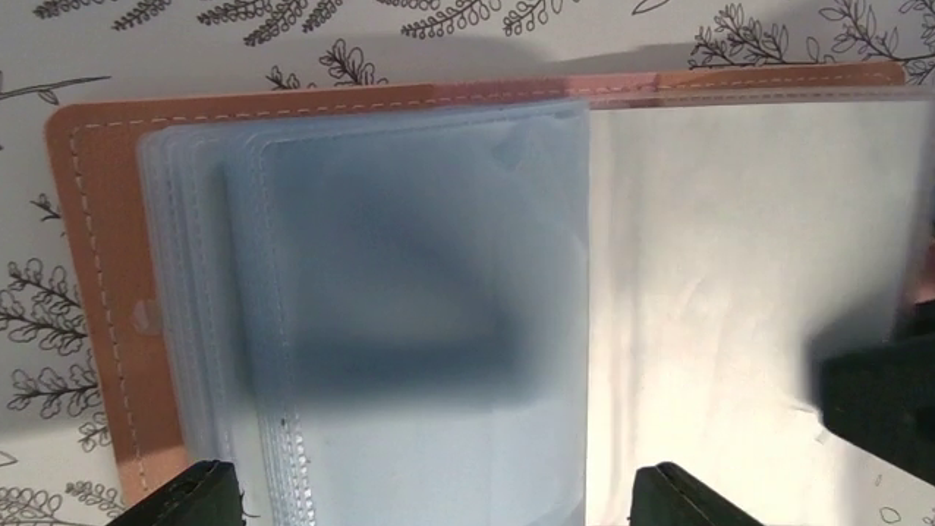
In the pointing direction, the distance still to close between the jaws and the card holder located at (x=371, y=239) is 1.6 cm.
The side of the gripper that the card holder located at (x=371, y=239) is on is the left.
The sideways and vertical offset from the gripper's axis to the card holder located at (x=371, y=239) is 1.0 cm left and 3.5 cm up.
